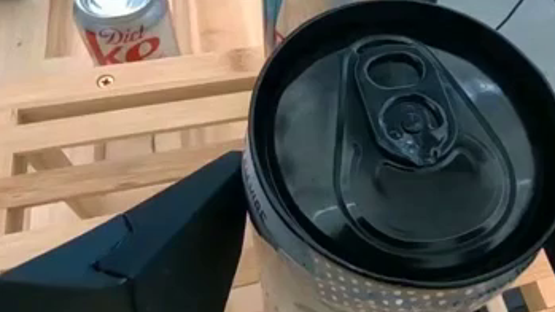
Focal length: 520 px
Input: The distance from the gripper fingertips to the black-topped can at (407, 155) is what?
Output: 2.0cm, roughly.
